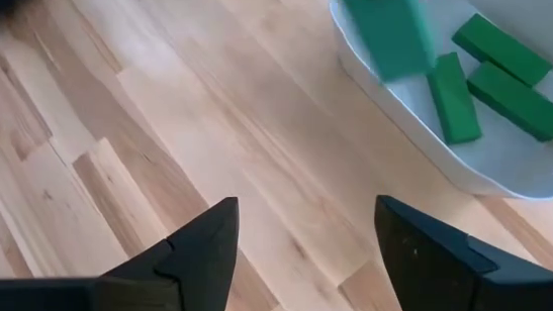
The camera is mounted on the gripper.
(1) Pick the farther one: the point at x=79, y=55 or the point at x=325, y=141.
Solution: point at x=79, y=55
(2) Distance from the point at x=325, y=141 to the point at x=473, y=10 in centimeters? Just the number.
Solution: 17.7
(3) Relative to the camera, is the point at x=519, y=164 farther off than the point at x=408, y=224?
Solution: yes
